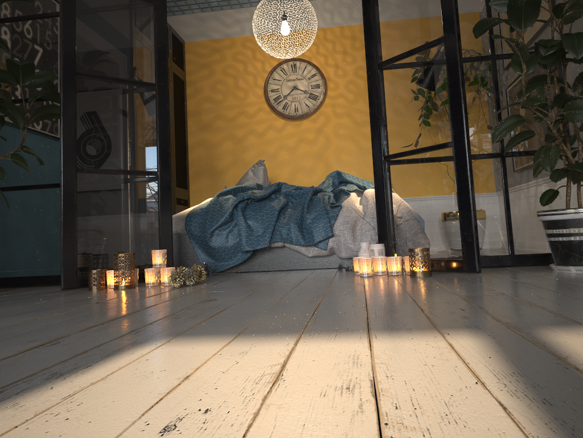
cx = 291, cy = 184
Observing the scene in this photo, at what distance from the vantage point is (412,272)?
250cm

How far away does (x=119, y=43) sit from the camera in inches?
120

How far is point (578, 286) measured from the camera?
1.82 meters

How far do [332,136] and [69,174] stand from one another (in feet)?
11.3

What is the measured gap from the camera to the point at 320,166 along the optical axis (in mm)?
5717

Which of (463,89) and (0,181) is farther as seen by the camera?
(0,181)

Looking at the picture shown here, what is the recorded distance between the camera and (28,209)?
3.26 m

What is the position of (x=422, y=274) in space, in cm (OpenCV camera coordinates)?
(64, 44, 247)

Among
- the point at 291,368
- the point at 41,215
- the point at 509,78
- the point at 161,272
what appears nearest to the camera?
the point at 291,368

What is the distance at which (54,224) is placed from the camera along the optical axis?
3.22 meters

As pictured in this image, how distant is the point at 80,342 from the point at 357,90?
491 cm

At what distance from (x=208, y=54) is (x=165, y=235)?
3.50m

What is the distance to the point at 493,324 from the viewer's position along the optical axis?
1.19 m

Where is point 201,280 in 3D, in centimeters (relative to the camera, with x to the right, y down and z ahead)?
(-50, 53, 277)

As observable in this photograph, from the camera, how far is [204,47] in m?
6.04

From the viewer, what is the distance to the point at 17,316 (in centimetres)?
176

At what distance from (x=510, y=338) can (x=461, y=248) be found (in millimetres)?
1539

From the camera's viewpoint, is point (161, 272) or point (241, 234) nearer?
point (161, 272)

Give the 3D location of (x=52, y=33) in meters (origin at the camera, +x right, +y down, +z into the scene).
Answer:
(-1.59, -1.01, 3.36)

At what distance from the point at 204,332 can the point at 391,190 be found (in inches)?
72.4

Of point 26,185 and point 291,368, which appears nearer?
point 291,368

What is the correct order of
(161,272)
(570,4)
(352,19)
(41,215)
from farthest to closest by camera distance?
1. (352,19)
2. (41,215)
3. (161,272)
4. (570,4)

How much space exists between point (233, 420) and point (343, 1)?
5800 mm
